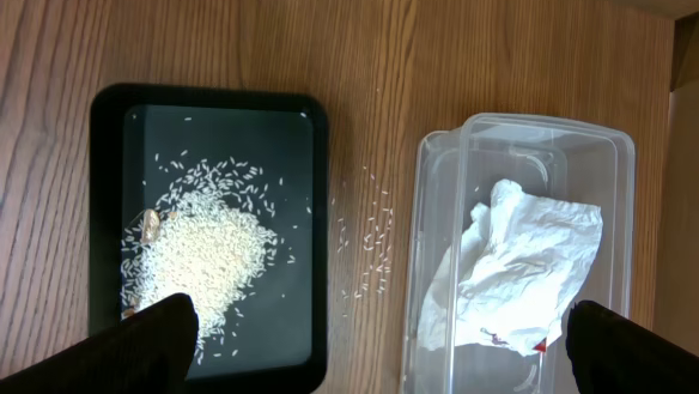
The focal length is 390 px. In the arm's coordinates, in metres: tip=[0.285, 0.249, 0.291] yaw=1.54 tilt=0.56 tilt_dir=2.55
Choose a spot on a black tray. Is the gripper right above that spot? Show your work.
Black tray: at (265, 128)
Spot straight below the gripper: (285, 216)
Offset right in the image ~ -0.020 m
Offset up in the image ~ 0.084 m
Image right, in the arm's axes = (cos(yaw), sin(yaw)) = (cos(1.54), sin(1.54)) = (0.031, 1.000)
Image up, in the arm's axes = (-sin(yaw), cos(yaw)) = (-1.000, 0.031)
Move = offset right * image right + offset up * image up = -0.020 * (0.031, 1.000) + 0.084 * (-1.000, 0.031) = (-0.085, -0.017) m
Target = tip + move = (0.285, 0.249) + (-0.085, -0.017) = (0.200, 0.232) m
Length of the move = sqrt((-0.085)**2 + (-0.017)**2) = 0.087 m
Lined up (within 0.02 m)? 0.087 >= 0.02, so no
